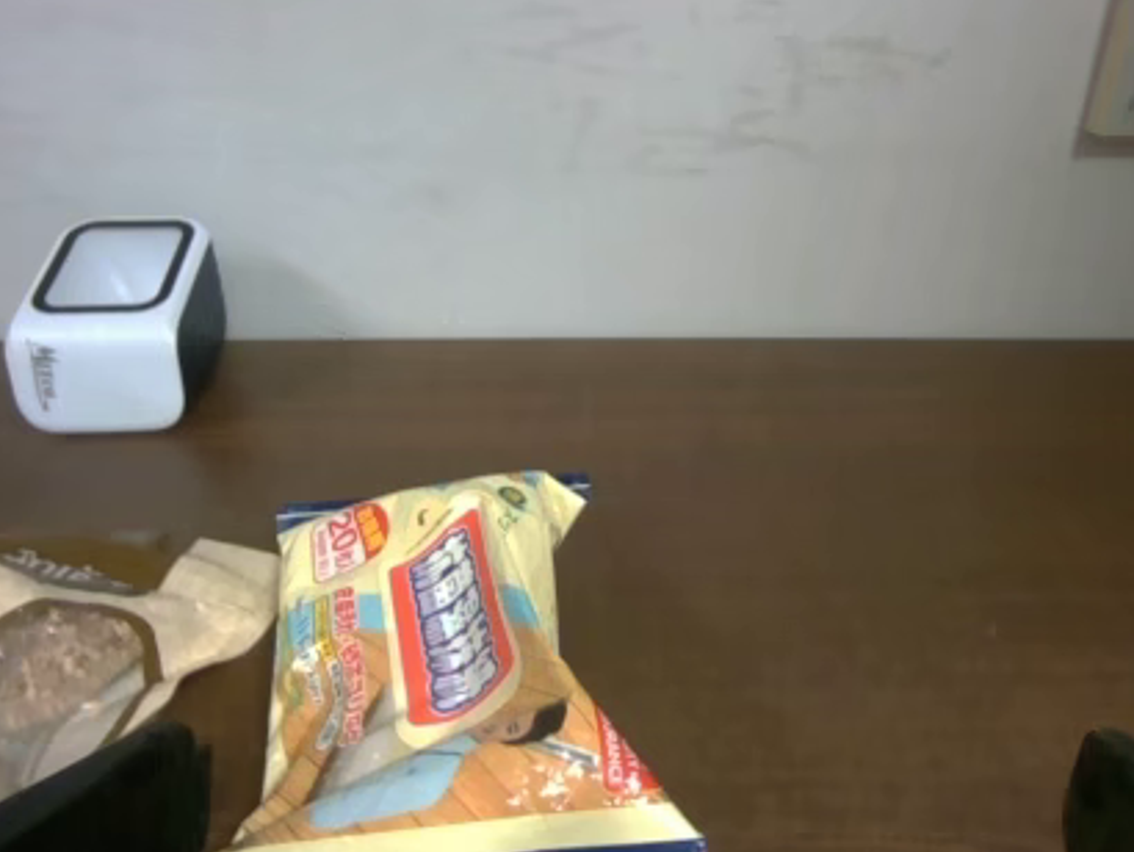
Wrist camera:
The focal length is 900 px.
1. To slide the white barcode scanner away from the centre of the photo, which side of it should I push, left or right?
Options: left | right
right
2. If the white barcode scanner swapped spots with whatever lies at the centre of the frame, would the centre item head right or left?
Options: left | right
left
